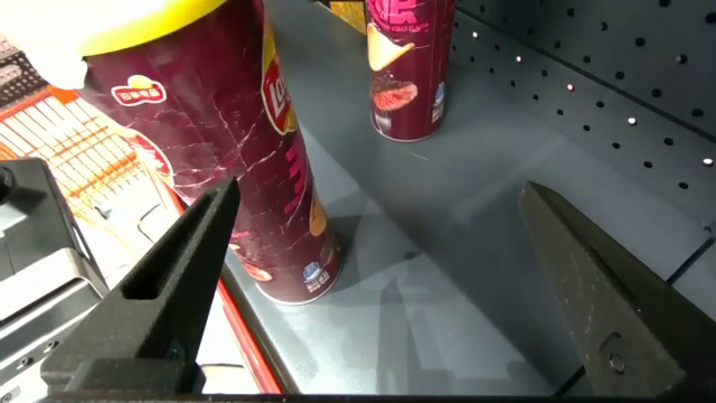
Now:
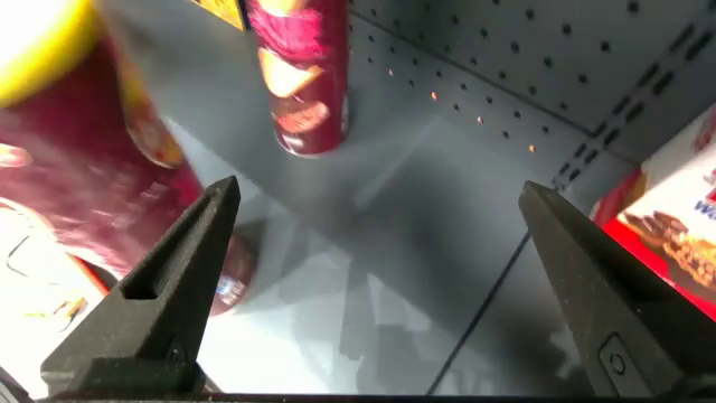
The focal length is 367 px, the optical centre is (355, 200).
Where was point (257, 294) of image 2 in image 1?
[341, 288]
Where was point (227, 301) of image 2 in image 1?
[311, 289]
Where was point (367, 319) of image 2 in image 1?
[450, 340]
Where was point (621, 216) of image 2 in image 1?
out of view
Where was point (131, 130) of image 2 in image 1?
[260, 94]
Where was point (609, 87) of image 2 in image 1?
out of view
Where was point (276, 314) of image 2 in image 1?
[356, 312]
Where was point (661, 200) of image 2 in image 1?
out of view
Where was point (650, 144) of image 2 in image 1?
out of view
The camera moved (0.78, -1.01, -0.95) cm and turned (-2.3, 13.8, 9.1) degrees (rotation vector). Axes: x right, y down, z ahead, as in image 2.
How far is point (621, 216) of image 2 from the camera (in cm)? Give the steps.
In image 1: out of view, so can't triangulate
Depth ≈ 25.8 cm
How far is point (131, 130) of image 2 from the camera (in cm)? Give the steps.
In image 1: (260, 94)
Lens distortion: small
Without the rotation = (260, 94) rotated by (2.3, -13.8, -9.1) degrees = (136, 92)
Disparity in y = 92 - 130 = -38 px
Pixels from centre = 92 - 200 = -108 px
Depth = (focal length · move down - pixels from centre · move ahead) / disparity = (367 · (-1.01) - (-108) · (-0.95)) / (-38) = (-370.67 - 102.6) / (-38) = -473.27 / (-38) = 12.5 cm
